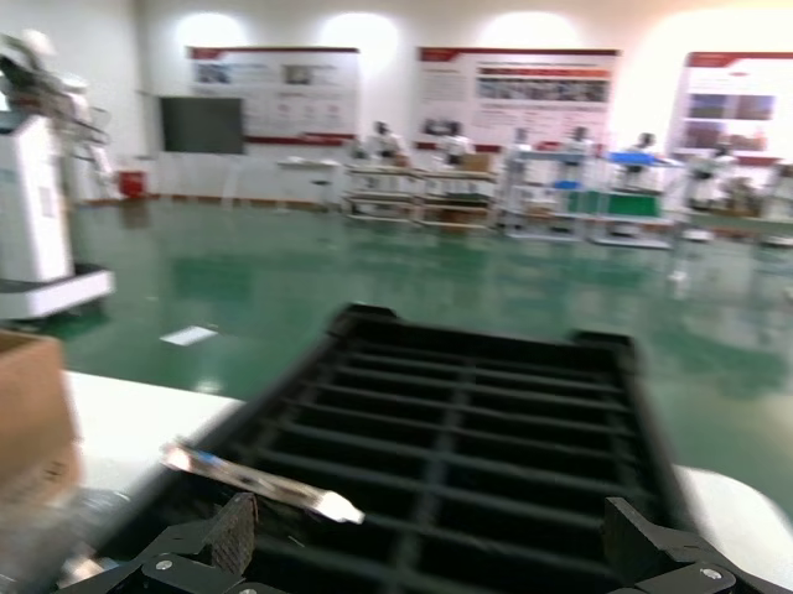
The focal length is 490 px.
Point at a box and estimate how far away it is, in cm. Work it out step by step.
Location: (40, 460)
Edge pixels: (40, 337), (40, 505)
Size in the image = 505 - 337 = 168 px
True size ≈ 16.9 cm
Distance = focal length · true size / size in the image = 490 · 16.9 / 168 = 49.3 cm
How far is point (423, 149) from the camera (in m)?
6.446
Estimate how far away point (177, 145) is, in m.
6.463
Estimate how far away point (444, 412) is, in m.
0.435
